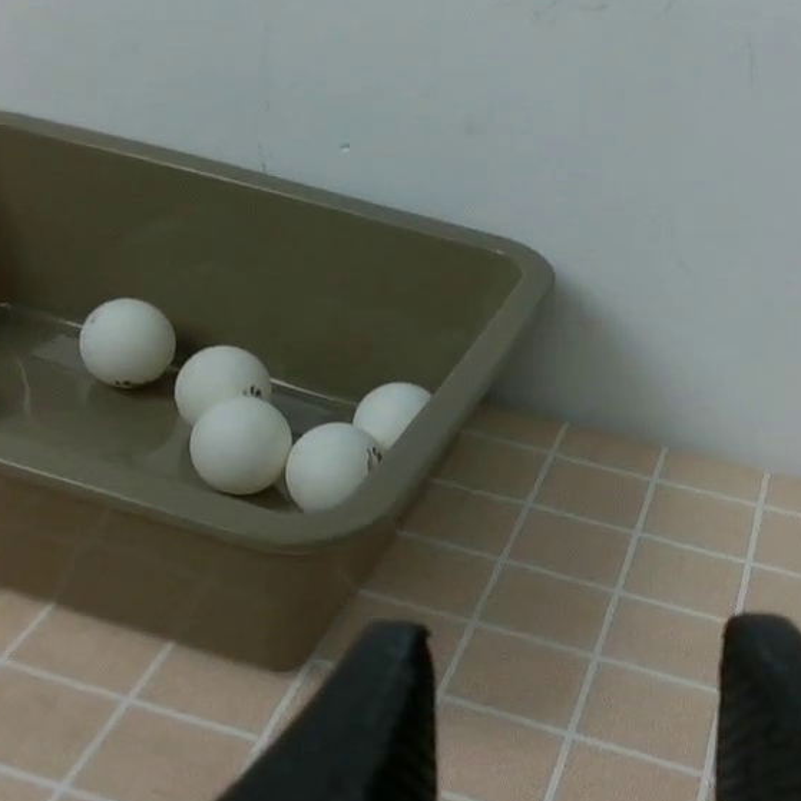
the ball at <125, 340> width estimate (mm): 40
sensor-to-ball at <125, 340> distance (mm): 569
